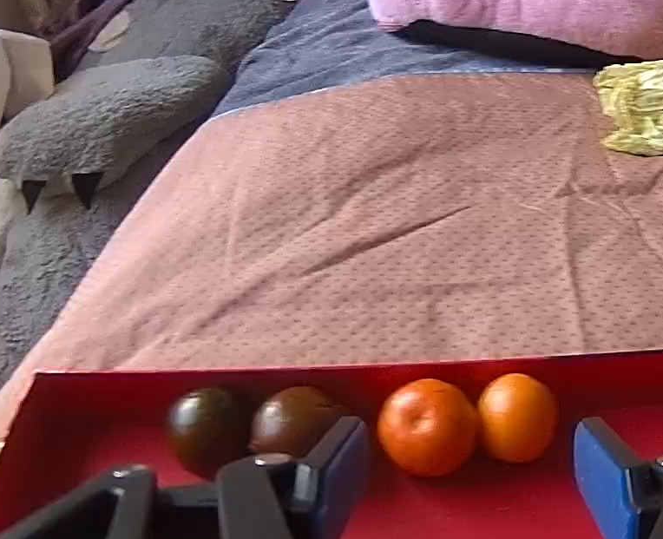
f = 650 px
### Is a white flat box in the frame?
no

